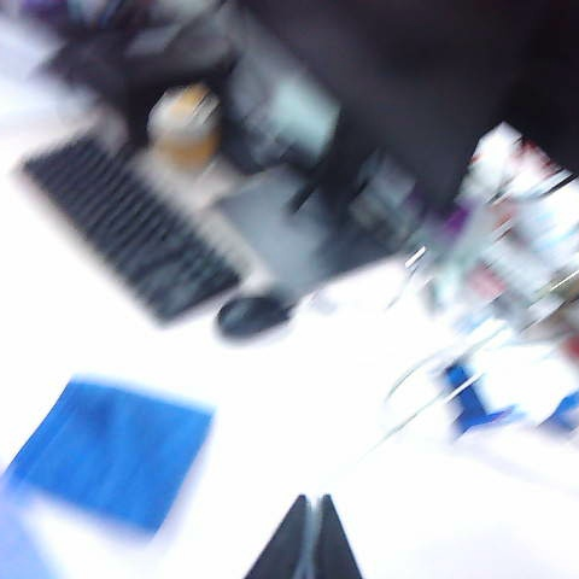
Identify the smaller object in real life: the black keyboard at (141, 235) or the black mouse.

The black mouse.

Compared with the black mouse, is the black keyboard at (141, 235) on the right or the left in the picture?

Left.

